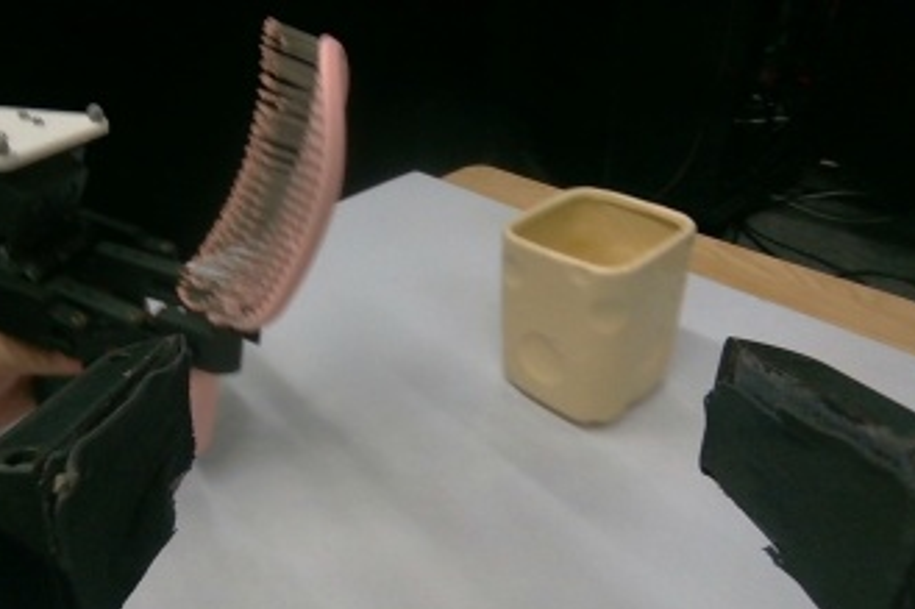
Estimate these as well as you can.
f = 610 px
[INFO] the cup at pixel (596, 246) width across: 4in
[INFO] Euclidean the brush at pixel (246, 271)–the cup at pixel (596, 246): 9in
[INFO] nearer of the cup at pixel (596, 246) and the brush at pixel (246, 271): the brush
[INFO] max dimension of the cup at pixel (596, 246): 5in
